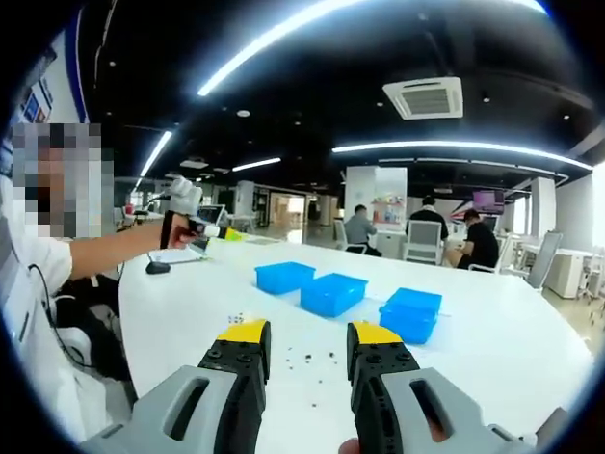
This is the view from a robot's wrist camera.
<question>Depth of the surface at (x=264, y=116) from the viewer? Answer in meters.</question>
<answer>approximately 3.092 m</answer>
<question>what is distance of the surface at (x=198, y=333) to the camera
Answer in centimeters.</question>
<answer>approximately 31.5 cm</answer>
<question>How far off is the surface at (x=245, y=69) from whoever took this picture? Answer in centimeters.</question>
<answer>approximately 189.9 cm</answer>
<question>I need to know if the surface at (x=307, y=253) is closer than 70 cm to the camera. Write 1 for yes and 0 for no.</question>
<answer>0</answer>
